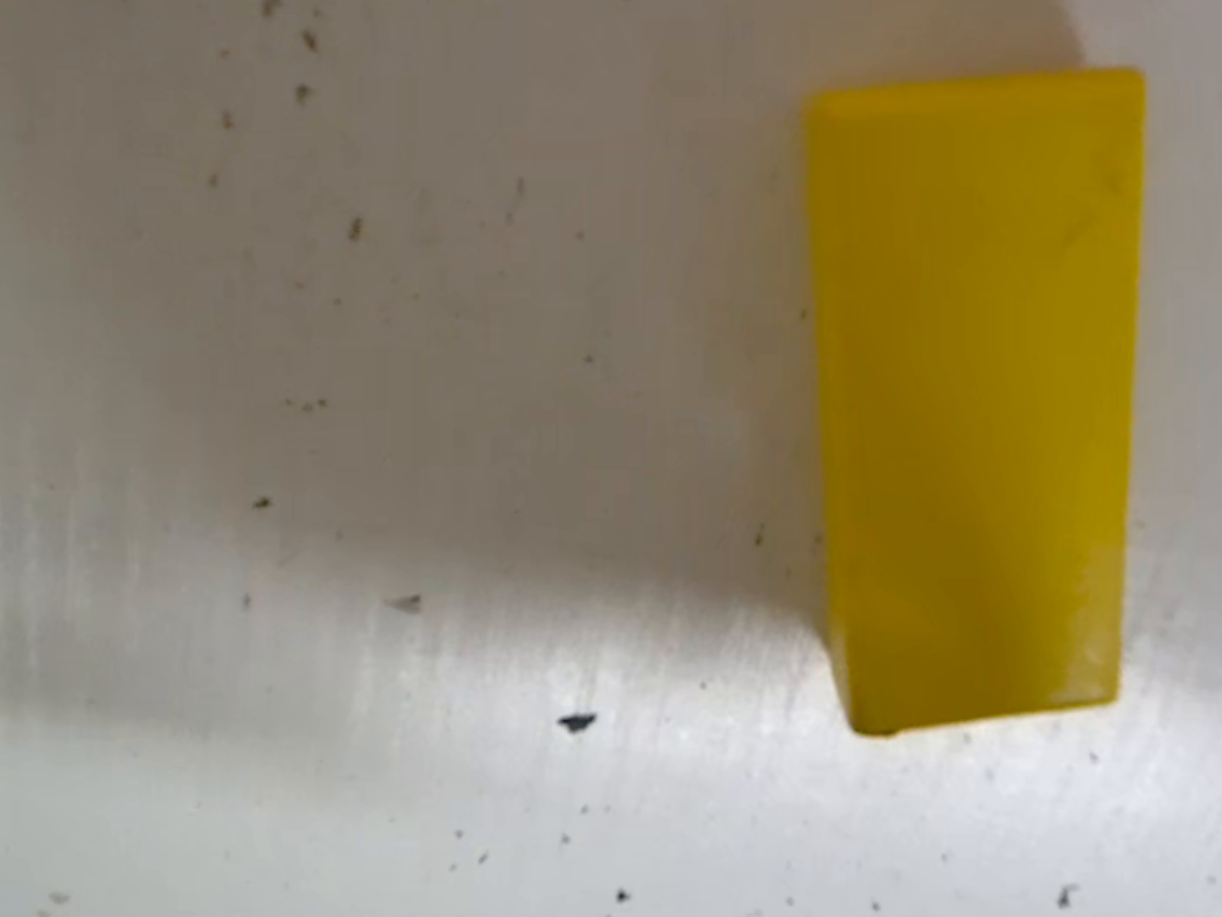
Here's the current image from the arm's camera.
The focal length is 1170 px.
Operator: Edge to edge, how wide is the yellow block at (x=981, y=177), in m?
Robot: I'd say 0.028 m.
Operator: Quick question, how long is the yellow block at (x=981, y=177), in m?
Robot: It's about 0.056 m long.
